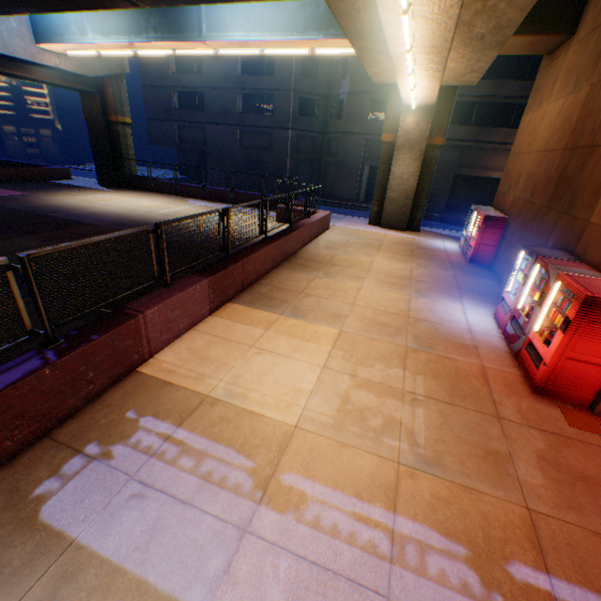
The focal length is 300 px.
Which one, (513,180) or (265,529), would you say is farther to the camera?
(513,180)

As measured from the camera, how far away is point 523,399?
5387 mm

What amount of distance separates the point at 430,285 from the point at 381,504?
26.3ft

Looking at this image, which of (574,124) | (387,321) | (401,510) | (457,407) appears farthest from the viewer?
(574,124)

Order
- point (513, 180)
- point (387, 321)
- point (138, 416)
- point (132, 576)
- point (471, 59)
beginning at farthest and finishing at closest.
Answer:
point (513, 180), point (471, 59), point (387, 321), point (138, 416), point (132, 576)

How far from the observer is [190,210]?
1808 cm

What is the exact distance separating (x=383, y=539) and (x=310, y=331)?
413 cm

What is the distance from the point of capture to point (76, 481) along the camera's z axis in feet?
11.5

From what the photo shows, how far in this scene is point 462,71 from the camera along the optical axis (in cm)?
1110

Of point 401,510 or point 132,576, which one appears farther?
point 401,510

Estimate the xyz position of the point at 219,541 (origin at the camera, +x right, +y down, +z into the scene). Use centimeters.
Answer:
(-83, 247, 308)

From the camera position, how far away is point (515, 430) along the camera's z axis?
4.72 metres

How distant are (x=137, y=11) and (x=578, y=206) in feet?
62.0

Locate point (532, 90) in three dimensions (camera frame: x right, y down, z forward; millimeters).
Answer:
(9475, -8556, 12250)

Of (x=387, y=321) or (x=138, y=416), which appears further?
(x=387, y=321)

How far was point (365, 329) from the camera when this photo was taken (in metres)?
7.17

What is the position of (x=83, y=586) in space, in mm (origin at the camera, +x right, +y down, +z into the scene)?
(-1943, 2555, 2686)

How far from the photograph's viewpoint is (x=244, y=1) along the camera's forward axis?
9195 mm

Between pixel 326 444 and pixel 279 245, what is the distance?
730 centimetres

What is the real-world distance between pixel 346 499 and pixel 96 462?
10.1ft

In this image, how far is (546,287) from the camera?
5.89m

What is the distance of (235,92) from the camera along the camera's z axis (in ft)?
93.5

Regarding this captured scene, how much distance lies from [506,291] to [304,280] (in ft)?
18.4
